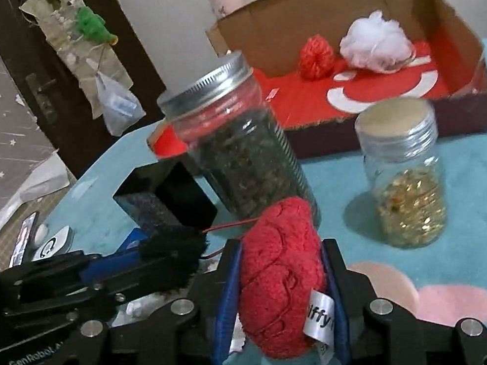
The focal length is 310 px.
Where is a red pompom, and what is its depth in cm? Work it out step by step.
Position in the image: (318, 57)
Edges: (299, 56), (335, 59)
Apparent size = √((335 - 299)² + (59 - 56)²) = 36 px
Real size ≈ 5.0 cm
Depth = focal length · real size / apparent size = 310 · 5.0 / 36 = 43.1 cm
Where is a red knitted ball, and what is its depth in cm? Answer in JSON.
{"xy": [280, 262], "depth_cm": 10.2}
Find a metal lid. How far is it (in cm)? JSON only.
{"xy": [233, 71], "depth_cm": 14.8}
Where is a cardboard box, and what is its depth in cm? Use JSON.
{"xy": [271, 31], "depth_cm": 46.4}
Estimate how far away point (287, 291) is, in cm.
9.5
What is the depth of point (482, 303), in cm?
11.6
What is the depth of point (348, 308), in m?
0.079
